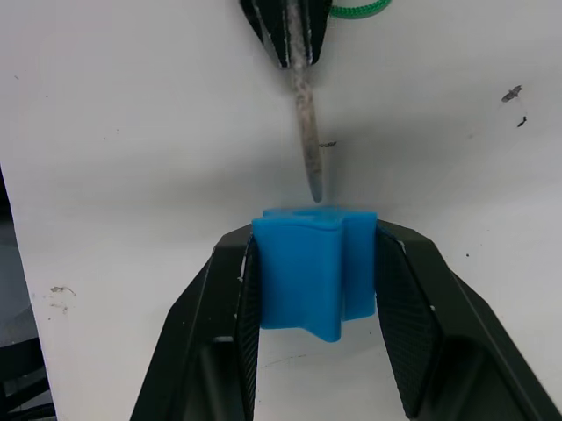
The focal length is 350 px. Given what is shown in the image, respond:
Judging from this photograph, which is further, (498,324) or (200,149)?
(200,149)

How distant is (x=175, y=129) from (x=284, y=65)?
0.136 feet

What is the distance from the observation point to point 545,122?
11.0 centimetres

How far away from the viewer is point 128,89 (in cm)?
10.8

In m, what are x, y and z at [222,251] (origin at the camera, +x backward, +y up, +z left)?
(-0.076, -0.010, 0.013)

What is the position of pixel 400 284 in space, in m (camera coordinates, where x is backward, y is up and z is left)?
(-0.072, -0.016, -0.025)

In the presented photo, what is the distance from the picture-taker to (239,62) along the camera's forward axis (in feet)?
0.353

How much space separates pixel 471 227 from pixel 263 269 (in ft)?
0.229

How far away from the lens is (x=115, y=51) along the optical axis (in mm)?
108

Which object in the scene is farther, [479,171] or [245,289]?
[479,171]

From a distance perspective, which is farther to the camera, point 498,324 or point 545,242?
point 545,242

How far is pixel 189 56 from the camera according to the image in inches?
4.24

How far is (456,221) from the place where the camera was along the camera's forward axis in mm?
109

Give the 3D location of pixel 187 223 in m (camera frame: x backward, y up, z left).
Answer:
(-0.109, -0.005, 0.030)

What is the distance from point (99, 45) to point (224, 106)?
0.146 ft

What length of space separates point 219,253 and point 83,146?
67 mm

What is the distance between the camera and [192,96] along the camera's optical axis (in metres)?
0.108

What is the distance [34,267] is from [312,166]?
3.72 inches

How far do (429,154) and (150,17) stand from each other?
0.098m

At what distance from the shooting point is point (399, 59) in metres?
0.108

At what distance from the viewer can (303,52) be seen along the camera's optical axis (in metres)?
0.086
